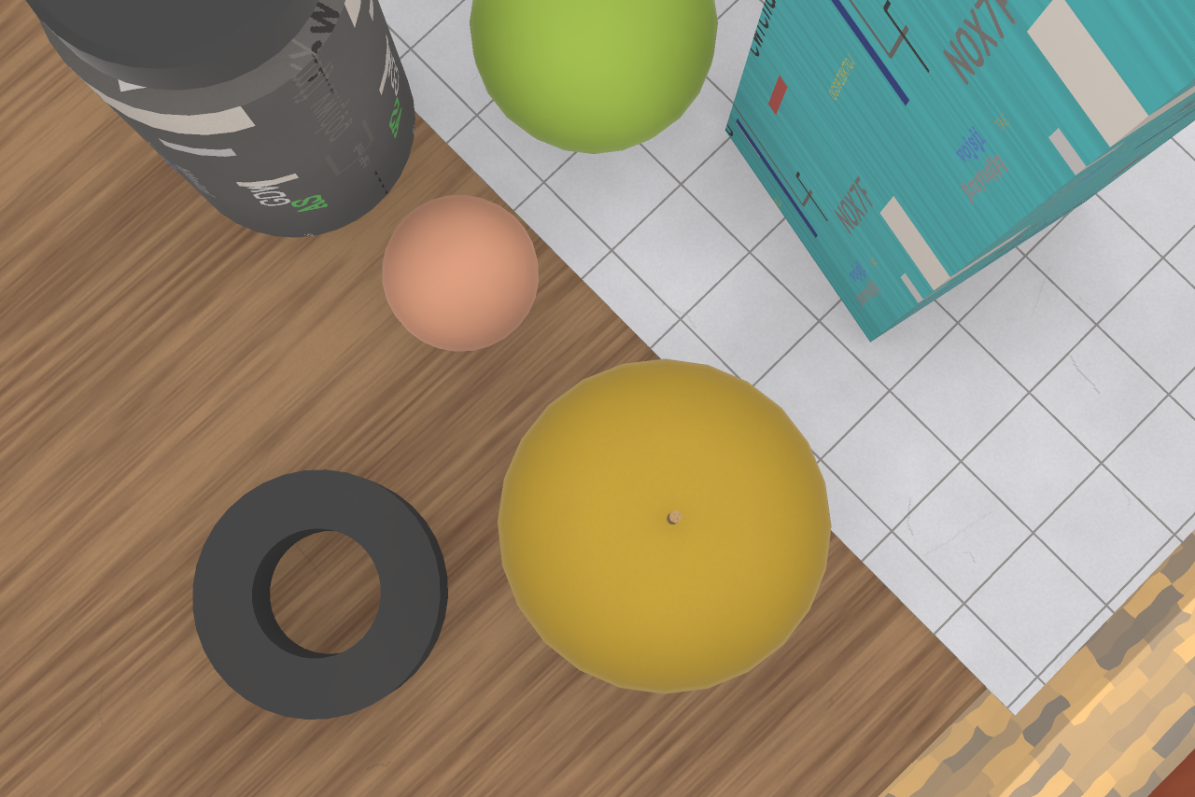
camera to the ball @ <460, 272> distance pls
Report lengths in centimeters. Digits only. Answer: 32.5
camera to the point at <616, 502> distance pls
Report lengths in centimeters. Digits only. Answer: 28.6
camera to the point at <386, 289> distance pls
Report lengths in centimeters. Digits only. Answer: 33.8
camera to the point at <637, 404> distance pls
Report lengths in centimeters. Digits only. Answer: 29.6
